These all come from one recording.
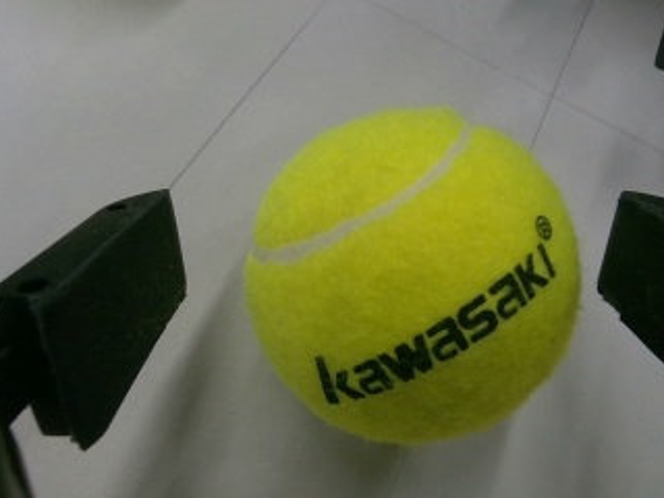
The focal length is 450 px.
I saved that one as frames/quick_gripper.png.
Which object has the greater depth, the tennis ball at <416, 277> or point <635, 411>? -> Point <635, 411>
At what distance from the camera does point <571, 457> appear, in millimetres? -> 116 millimetres
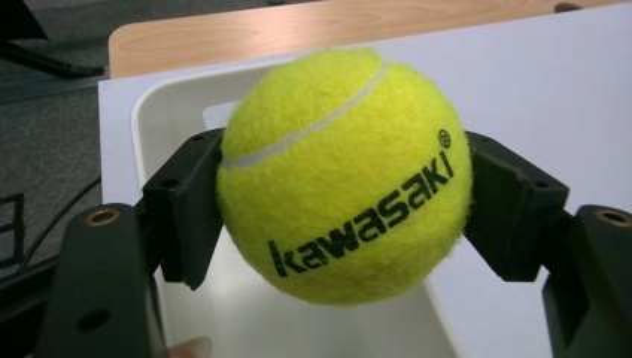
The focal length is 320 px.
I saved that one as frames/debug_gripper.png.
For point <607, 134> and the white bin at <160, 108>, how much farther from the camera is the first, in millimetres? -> 133 millimetres
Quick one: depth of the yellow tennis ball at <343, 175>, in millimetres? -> 55 millimetres
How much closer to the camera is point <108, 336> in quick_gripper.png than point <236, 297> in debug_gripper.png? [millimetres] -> 130 millimetres
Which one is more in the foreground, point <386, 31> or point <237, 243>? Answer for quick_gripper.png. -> Point <237, 243>
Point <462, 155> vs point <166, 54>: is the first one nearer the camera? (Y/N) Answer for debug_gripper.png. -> Y
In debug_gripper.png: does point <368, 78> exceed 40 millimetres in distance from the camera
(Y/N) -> Y
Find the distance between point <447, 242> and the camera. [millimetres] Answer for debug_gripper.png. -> 66 millimetres
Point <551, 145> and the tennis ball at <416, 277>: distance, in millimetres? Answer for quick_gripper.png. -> 121 millimetres
